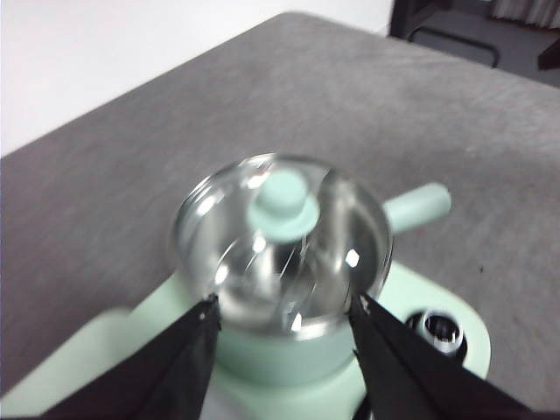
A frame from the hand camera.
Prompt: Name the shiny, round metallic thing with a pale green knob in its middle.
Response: A pot lid.

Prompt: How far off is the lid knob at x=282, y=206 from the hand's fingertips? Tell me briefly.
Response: The gap is 5.6 inches.

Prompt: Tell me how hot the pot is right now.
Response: I can't tell the pot's temperature from a photo.

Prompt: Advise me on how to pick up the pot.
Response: Grip it by its side handle.

